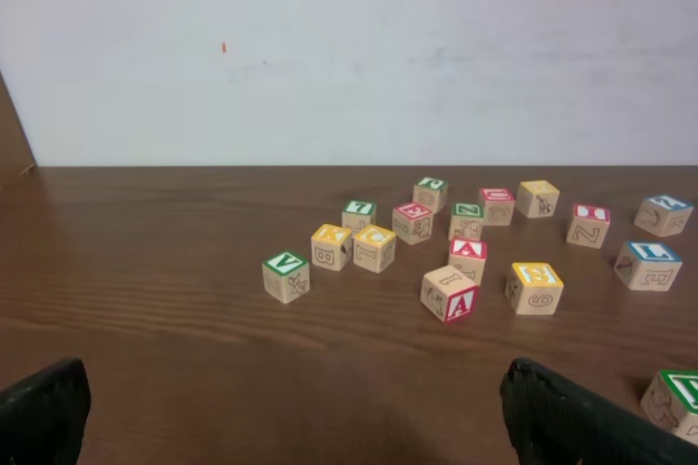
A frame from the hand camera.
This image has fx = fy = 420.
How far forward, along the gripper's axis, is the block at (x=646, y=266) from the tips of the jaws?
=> 22.1 cm or so.
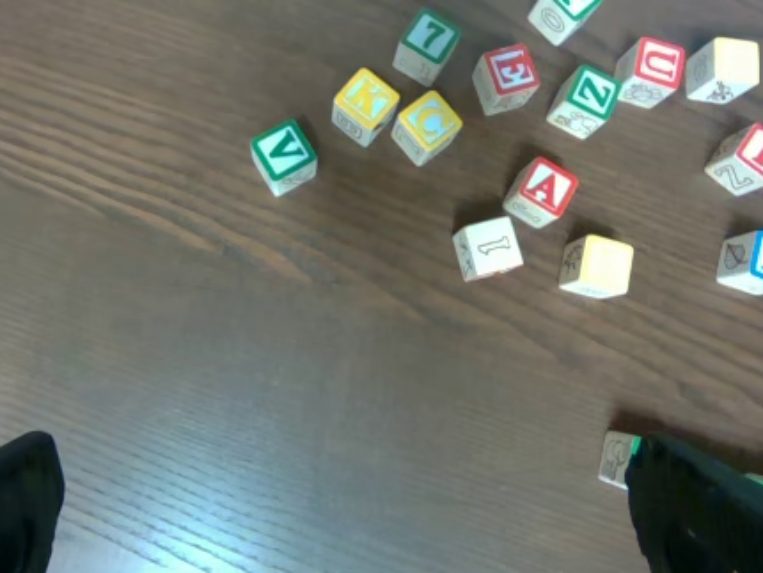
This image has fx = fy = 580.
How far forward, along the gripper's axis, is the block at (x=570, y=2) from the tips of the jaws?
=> 33.6 cm or so.
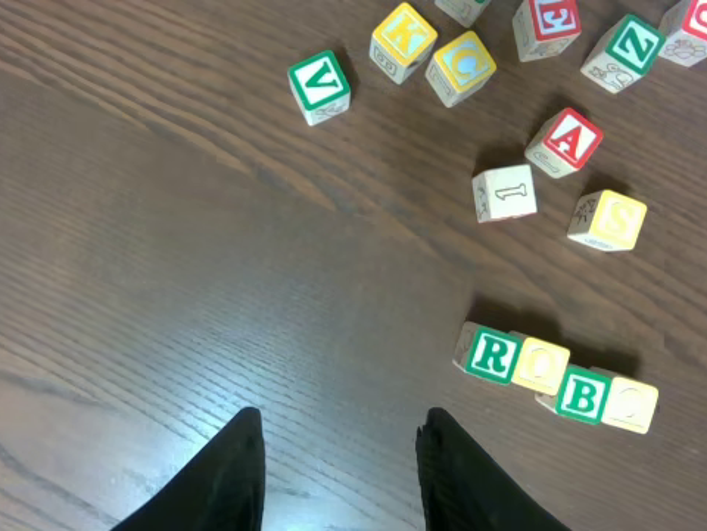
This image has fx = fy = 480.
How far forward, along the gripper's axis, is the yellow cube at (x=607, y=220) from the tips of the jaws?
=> 20.5 cm or so.
